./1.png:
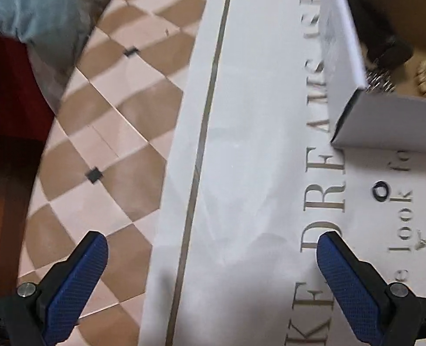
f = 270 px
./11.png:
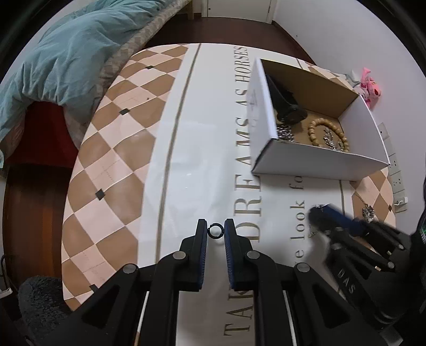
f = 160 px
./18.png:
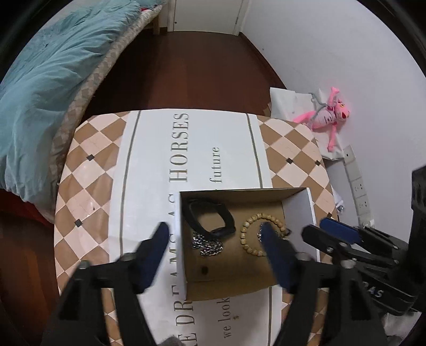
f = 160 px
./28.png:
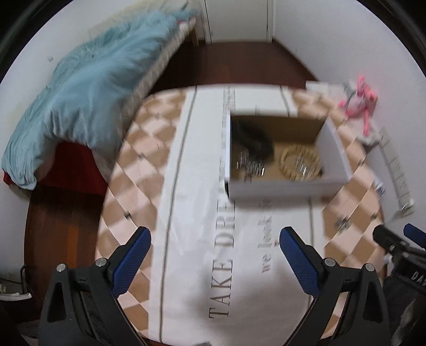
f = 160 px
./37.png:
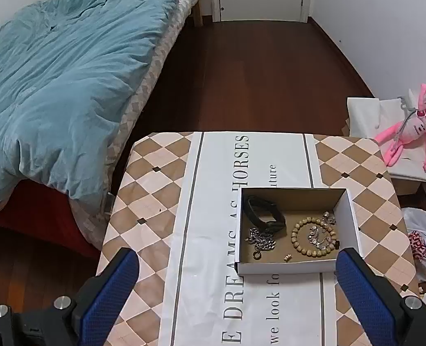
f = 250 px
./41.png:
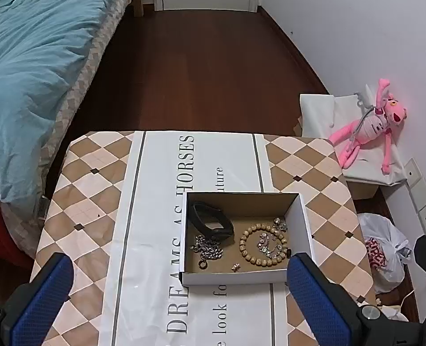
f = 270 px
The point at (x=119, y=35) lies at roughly 1762 mm from the camera.
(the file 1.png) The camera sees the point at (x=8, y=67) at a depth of 306 mm.
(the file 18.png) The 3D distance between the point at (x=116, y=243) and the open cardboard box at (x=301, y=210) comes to 279 mm.
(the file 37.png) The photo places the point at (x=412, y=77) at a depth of 791 mm.
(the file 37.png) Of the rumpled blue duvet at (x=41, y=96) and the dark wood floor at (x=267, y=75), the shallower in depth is the rumpled blue duvet.
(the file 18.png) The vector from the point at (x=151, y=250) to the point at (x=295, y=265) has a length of 79 mm.
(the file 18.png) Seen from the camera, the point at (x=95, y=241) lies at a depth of 190 mm.
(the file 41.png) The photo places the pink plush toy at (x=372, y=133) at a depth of 874 mm.
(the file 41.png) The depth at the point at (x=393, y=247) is 718 mm.
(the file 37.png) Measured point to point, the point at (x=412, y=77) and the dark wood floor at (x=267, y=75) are 884 mm apart.
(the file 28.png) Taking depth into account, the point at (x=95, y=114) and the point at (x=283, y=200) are 434 mm apart.
